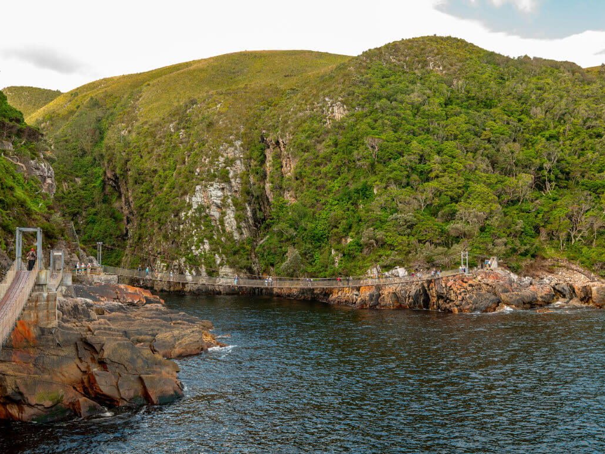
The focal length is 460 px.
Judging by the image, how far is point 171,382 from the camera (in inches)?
974

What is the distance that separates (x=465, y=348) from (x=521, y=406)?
10.8 meters

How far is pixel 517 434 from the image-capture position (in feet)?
66.8

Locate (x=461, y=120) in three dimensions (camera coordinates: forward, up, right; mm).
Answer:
(80395, 18260, 27195)

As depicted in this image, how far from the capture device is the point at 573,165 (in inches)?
2789

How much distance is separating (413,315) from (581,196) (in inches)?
1303

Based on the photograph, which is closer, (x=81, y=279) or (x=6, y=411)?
(x=6, y=411)

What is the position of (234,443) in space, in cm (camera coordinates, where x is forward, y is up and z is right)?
(1969, -924, -289)

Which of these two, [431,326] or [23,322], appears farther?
[431,326]

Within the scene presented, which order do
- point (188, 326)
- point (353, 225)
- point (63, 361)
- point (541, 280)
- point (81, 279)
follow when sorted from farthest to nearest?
point (353, 225) → point (541, 280) → point (81, 279) → point (188, 326) → point (63, 361)

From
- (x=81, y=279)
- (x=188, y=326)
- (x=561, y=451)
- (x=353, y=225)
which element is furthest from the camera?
(x=353, y=225)

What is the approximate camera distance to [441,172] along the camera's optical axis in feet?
230

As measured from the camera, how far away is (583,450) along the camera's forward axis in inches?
750

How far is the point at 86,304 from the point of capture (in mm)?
32378

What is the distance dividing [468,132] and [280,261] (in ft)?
124

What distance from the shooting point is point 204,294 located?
7457 centimetres

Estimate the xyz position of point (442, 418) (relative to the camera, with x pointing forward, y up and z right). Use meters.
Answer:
(22.11, -9.05, 6.60)

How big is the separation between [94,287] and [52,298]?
16379 millimetres

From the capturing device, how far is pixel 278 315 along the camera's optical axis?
167 ft

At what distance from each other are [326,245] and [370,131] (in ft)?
73.6

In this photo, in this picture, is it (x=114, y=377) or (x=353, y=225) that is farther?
(x=353, y=225)

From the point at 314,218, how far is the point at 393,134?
19.2m

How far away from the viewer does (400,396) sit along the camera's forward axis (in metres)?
25.1
